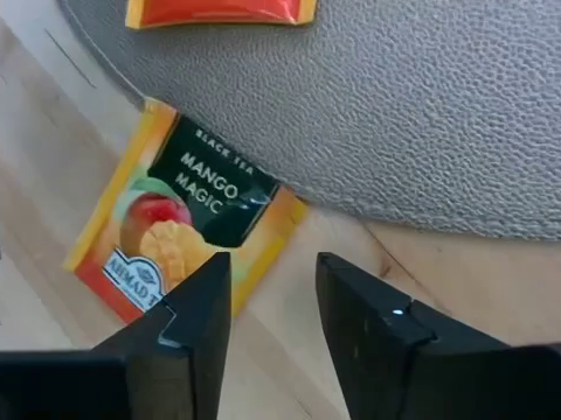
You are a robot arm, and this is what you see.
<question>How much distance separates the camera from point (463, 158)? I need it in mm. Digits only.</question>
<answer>103</answer>
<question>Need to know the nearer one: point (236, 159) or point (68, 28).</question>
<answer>point (236, 159)</answer>
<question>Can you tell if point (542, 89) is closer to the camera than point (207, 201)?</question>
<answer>Yep</answer>
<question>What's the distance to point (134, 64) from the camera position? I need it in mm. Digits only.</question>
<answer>131</answer>
